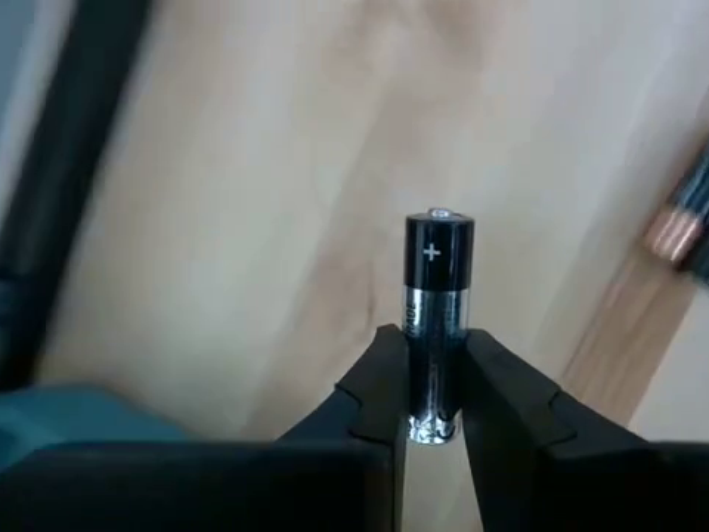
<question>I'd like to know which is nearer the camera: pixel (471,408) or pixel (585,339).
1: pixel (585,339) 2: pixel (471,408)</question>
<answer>2: pixel (471,408)</answer>
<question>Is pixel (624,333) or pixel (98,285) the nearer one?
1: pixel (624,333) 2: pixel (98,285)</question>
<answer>1: pixel (624,333)</answer>
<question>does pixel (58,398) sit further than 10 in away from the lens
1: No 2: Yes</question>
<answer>1: No</answer>
